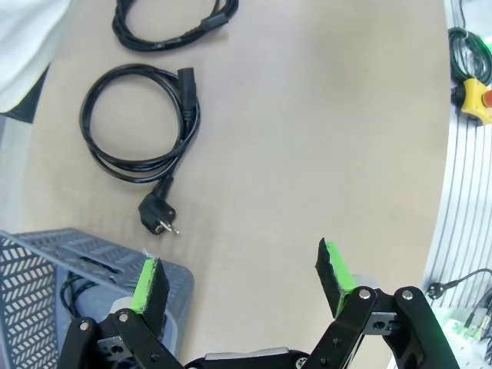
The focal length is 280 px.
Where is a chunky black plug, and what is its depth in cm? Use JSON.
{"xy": [157, 214], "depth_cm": 29.3}
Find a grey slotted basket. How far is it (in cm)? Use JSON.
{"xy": [69, 245], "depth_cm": 25.4}
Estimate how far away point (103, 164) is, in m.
0.31
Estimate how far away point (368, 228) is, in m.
0.32
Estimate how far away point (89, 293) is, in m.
0.32
